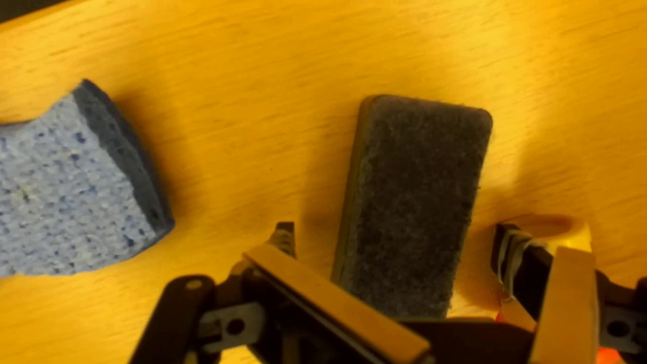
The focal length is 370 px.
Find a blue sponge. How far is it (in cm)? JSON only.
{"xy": [65, 197], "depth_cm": 14.3}
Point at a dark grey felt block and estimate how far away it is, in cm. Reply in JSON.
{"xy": [419, 192], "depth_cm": 14.7}
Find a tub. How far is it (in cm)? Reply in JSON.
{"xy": [576, 233], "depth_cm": 16.0}
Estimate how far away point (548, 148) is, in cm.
18.3
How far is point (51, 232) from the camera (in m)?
0.147
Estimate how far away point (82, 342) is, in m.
0.185
